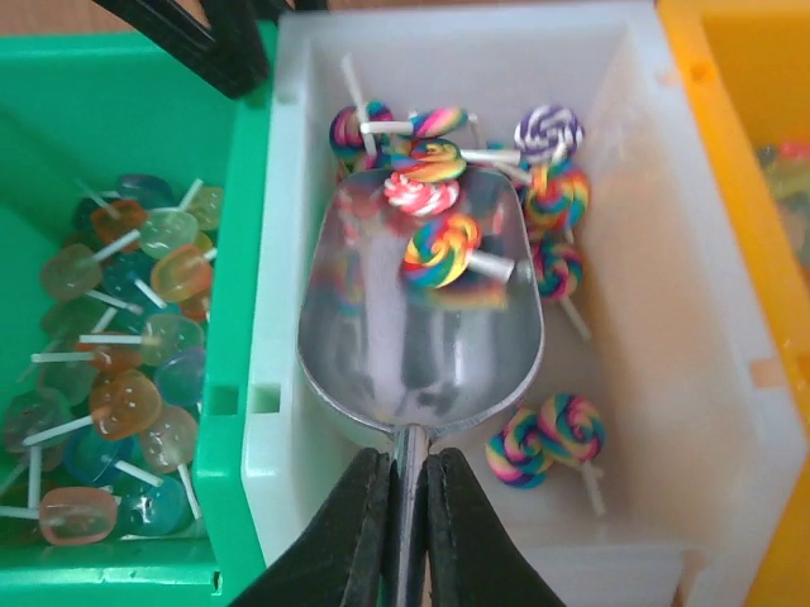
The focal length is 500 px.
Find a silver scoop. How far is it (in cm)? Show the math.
Location: (411, 363)
Edge pixels: (315, 389), (528, 386)
Apparent size = sqrt((528 - 315)^2 + (389 - 386)^2) = 213 px
Physical size: about 4.6 cm
Distance from the camera = focal length * physical size / apparent size = 500 * 4.6 / 213 = 10.8 cm
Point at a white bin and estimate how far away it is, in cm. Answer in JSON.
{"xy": [701, 458], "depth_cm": 12.4}
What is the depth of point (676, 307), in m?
0.13
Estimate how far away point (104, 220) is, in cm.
20.4
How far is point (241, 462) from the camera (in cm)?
10.7
